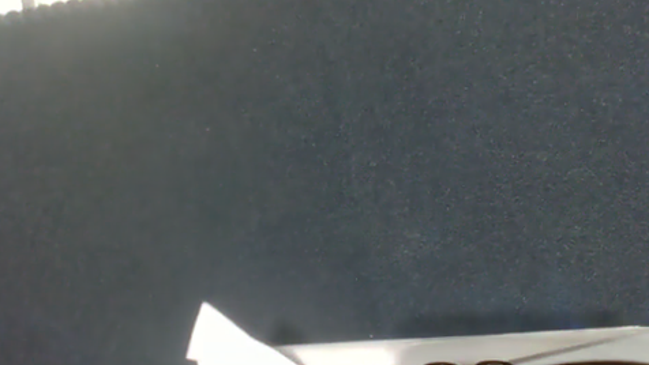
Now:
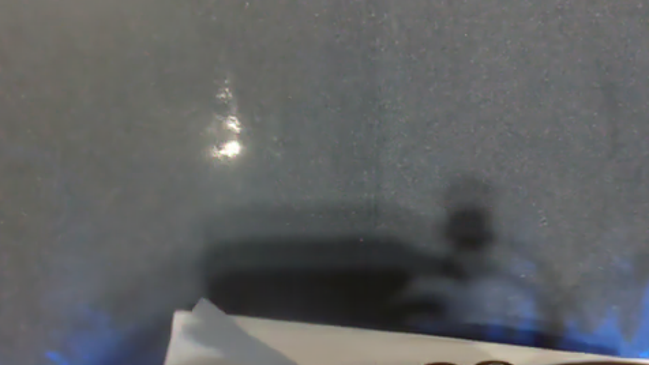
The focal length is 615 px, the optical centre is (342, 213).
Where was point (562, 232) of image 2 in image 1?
[604, 278]
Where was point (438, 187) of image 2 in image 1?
[442, 258]
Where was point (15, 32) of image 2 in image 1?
[12, 207]
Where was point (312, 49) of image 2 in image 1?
[279, 152]
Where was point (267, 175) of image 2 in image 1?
[259, 286]
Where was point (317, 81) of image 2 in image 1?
[290, 181]
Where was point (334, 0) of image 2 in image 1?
[291, 100]
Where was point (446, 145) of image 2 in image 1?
[440, 212]
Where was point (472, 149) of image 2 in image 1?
[470, 209]
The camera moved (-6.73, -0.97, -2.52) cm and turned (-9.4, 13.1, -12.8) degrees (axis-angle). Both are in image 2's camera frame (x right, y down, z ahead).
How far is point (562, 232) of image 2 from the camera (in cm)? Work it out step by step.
Match in image 1: (604, 278)
Lens distortion: small
Corrected for the turn = (604, 278) rotated by (9.4, -13.1, 12.8) degrees = (441, 214)
Shift in x = 441 - 562 = -121 px
Pixels from centre = 441 - 342 = 99 px
Depth = (focal length * move right - pixels from centre * move ahead) / shift = (615 * (-6.73) - 99 * (-2.52)) / (-121) = (-4138.95 - (-249.48)) / (-121) = -3889.47 / (-121) = 32.1 cm
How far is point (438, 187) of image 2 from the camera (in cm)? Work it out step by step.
Match in image 1: (442, 258)
Lens distortion: small
Corrected for the turn = (442, 258) rotated by (9.4, -13.1, 12.8) degrees = (300, 163)
Shift in x = 300 - 438 = -138 px
Pixels from centre = 300 - 342 = -42 px
Depth = (focal length * move right - pixels from centre * move ahead) / shift = (615 * (-6.73) - (-42) * (-2.52)) / (-138) = (-4138.95 - 105.84) / (-138) = -4244.79 / (-138) = 30.8 cm
